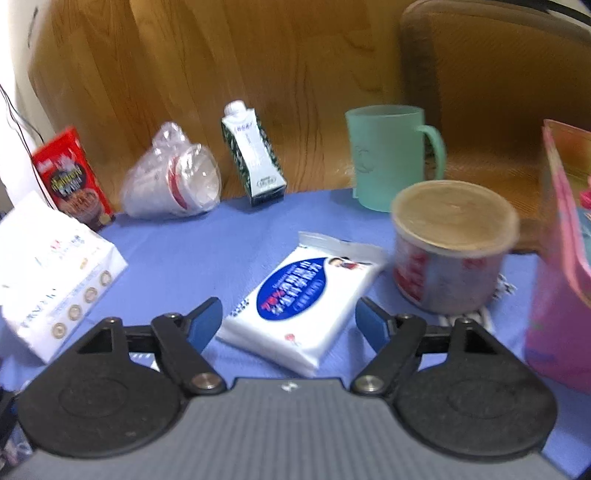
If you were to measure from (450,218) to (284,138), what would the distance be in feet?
0.91

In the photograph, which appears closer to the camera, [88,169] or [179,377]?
[179,377]

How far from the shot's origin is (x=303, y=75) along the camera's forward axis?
309 millimetres

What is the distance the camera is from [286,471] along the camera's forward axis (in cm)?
3.3

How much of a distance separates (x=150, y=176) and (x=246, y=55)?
20.9cm

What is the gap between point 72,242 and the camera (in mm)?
226

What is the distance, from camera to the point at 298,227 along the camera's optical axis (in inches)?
10.70

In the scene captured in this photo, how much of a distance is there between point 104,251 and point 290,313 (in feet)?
0.70

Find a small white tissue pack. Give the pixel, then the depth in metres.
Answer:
(303,295), 0.174 metres

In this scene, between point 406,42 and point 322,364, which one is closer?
point 322,364

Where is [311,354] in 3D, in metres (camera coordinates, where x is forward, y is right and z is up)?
(0.136, 0.013, -0.063)

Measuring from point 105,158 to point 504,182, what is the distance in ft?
2.19

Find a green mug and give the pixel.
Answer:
(388, 159)

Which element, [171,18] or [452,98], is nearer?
[452,98]

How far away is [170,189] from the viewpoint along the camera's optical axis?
32.3cm

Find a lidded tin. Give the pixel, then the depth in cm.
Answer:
(450, 247), 12.5 cm

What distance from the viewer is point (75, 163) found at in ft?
1.09

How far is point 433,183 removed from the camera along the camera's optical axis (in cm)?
17.8

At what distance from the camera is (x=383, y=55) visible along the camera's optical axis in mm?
268

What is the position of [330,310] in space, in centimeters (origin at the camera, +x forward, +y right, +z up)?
(16.0, 2.6, -4.5)

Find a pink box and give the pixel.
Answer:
[565,266]
